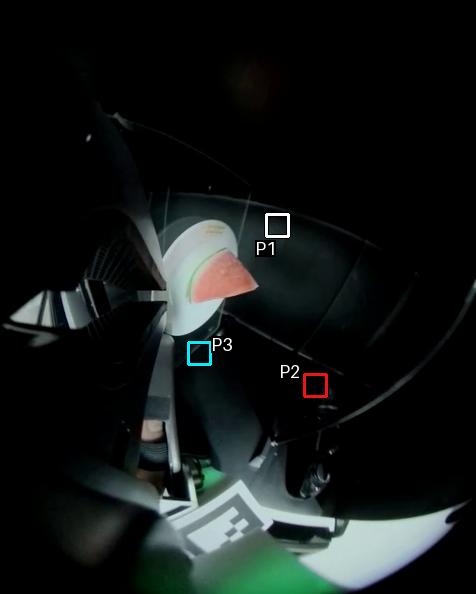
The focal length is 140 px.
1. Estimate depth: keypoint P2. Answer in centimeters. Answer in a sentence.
I'd say 24.6 cm.
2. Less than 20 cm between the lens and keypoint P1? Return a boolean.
false
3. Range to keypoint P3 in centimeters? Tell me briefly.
About 27.4 cm from the camera.
